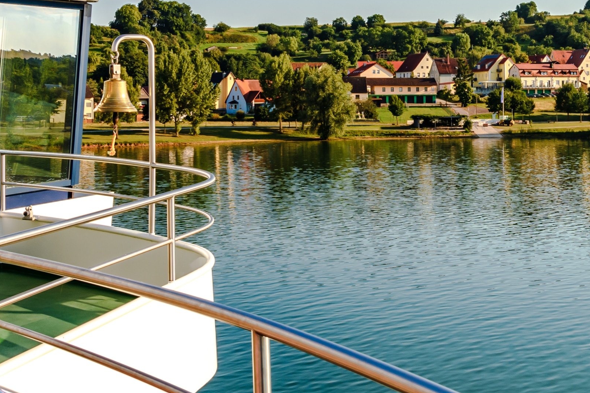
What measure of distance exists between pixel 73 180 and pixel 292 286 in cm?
1267

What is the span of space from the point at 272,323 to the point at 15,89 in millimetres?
7627

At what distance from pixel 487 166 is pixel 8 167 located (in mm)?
50206

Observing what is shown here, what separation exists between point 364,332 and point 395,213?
17.2 metres

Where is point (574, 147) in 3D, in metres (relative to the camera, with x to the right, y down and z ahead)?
(23.98, -4.11, 72.02)

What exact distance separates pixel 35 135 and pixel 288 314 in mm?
10808

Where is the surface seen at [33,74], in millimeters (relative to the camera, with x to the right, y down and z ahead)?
(-2697, -1310, 9677)

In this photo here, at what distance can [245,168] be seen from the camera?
55.6 metres

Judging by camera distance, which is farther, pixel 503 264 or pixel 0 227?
pixel 503 264

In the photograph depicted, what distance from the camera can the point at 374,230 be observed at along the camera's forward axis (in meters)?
31.2

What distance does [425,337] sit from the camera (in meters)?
17.7

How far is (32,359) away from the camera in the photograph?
5505mm

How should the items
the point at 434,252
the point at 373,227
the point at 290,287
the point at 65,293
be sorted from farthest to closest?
the point at 373,227 > the point at 434,252 > the point at 290,287 > the point at 65,293

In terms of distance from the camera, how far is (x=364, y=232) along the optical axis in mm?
30732

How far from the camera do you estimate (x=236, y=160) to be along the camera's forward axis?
6209 cm

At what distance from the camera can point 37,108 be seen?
9871 mm

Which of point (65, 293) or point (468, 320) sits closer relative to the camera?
point (65, 293)

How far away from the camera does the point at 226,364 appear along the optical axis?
16.0 meters

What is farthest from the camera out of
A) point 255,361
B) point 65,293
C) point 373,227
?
point 373,227

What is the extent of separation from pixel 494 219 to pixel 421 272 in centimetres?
1073

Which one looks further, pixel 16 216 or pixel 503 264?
pixel 503 264

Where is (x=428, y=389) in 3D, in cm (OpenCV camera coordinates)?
(29, 41, 187)

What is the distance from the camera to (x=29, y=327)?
7045 mm
